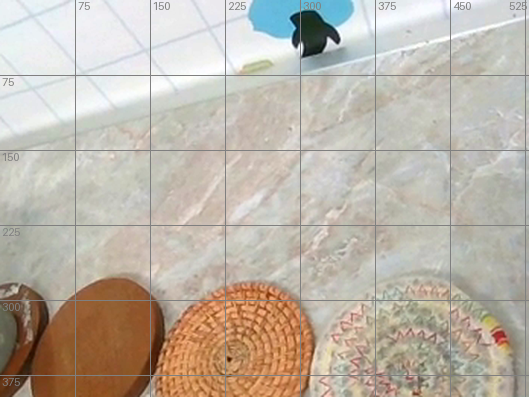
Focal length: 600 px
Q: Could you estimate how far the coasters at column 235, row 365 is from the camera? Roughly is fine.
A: Roughly 35 centimetres
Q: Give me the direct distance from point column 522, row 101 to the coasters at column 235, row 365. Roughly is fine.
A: Roughly 24 centimetres
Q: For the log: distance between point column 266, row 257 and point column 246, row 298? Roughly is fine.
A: Roughly 3 centimetres
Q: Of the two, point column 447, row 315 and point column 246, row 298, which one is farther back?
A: Point column 246, row 298
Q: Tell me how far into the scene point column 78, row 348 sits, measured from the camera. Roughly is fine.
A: Roughly 41 centimetres
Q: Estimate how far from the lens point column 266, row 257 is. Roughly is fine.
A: Roughly 40 centimetres
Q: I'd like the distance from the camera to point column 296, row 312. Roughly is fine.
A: Roughly 36 centimetres
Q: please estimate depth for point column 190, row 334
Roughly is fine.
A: Roughly 38 centimetres
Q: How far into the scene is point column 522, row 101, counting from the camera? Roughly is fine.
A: Roughly 38 centimetres
